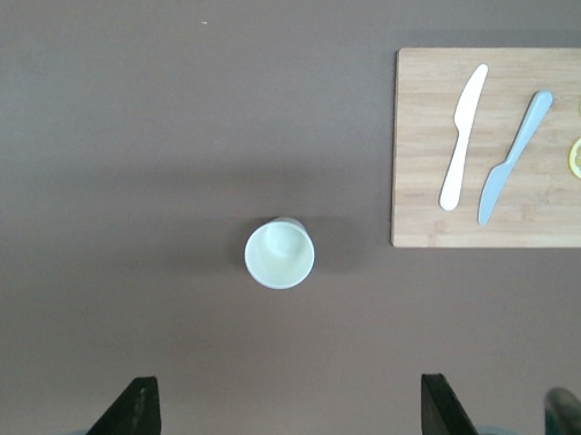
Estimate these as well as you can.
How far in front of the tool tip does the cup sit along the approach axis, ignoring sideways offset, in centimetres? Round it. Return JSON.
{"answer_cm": 40}
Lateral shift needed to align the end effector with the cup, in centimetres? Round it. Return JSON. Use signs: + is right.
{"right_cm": -4}
